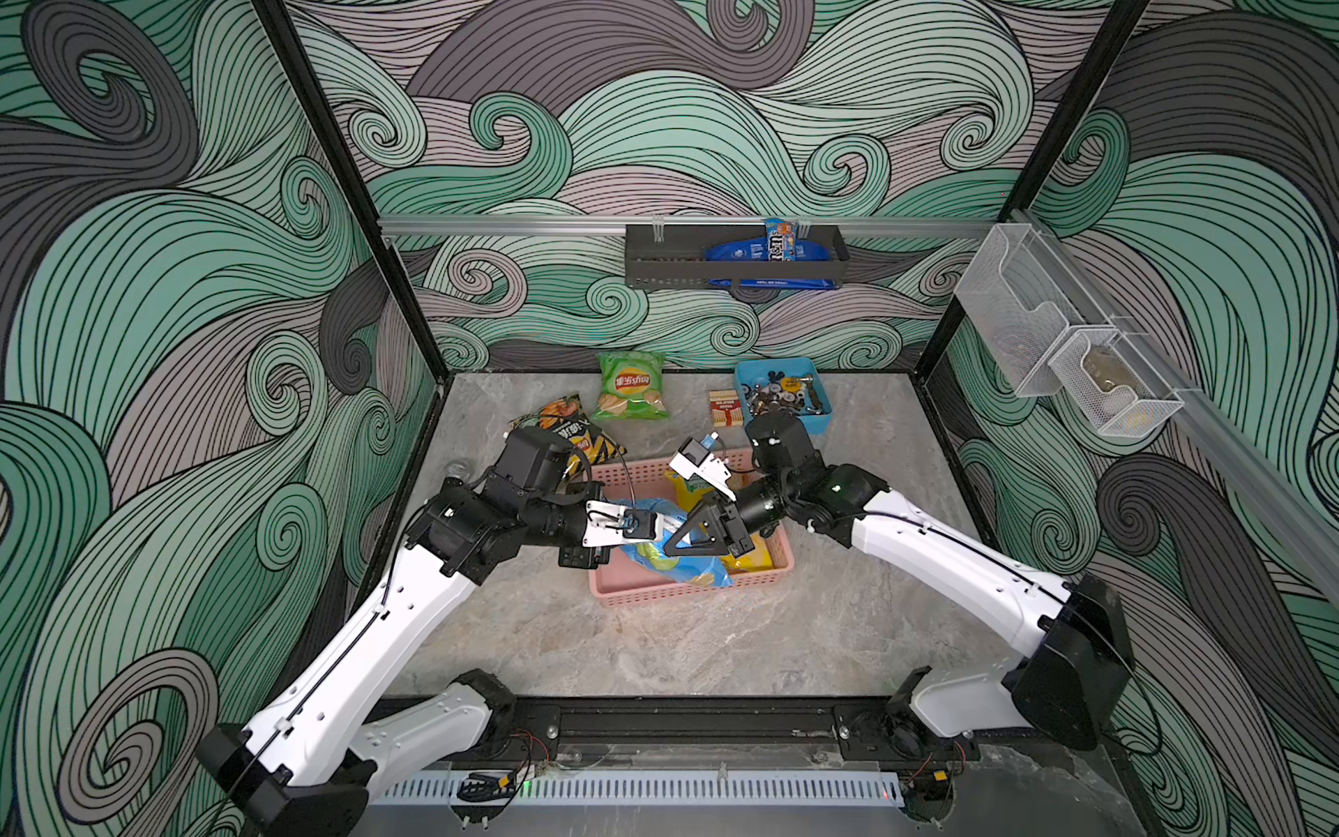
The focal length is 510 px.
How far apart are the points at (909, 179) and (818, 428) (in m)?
0.515
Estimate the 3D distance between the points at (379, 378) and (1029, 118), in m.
1.259
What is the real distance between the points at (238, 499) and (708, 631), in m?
0.712
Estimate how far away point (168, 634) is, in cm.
58.0
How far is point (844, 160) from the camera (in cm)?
89.8
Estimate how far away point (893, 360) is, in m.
1.256
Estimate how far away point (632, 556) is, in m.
0.705
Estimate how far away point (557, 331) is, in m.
1.221
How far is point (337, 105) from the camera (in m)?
0.830
